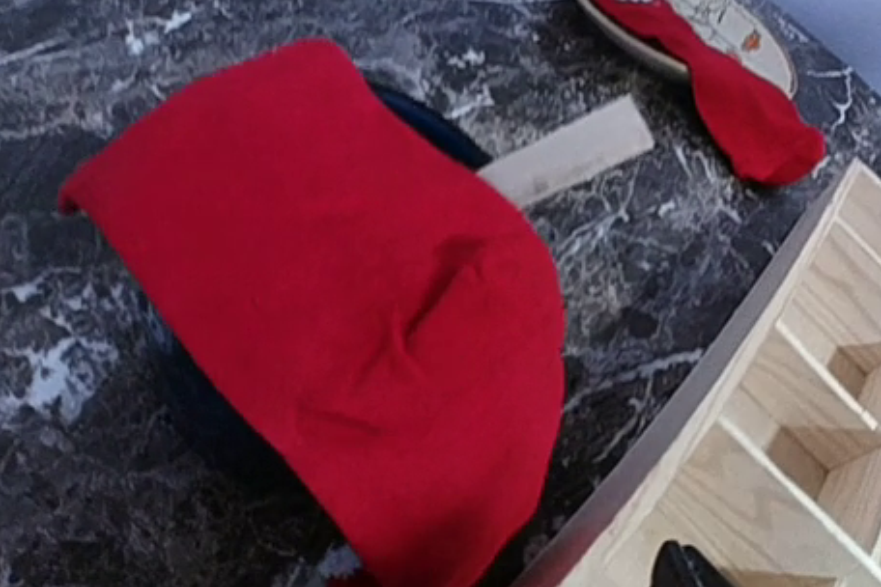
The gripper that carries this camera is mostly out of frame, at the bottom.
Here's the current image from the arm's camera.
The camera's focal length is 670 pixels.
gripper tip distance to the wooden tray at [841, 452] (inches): 8.3
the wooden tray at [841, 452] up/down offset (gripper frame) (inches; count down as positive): 3.7
